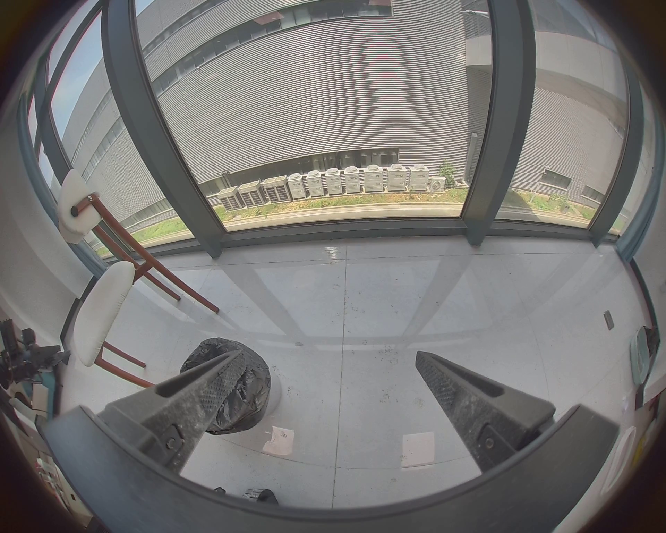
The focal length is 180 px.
Question: State how much farther from the camera pixel (190,308) is than pixel (321,356). Give it in centimetres.
Answer: 19.0 centimetres

Question: How far into the scene is pixel (262,388), counting from the camera (centimetres)?
Answer: 35.6 centimetres

Question: Estimate the distance from the camera to pixel (401,127). Give it in centimetres.
Answer: 59.2 centimetres

Question: What's the camera's distance to pixel (386,150) (centimetres)?
Answer: 67.1 centimetres

Question: Tell me if pixel (175,338) is beyond 200 centimetres from the camera.
Answer: Nope

Question: From the camera's point of view, is pixel (342,117) more than 100 centimetres away?
Answer: Nope

Question: Give an estimate of the distance between pixel (175,338) and pixel (321,356). Give it in centimetres.
Answer: 73.7 centimetres

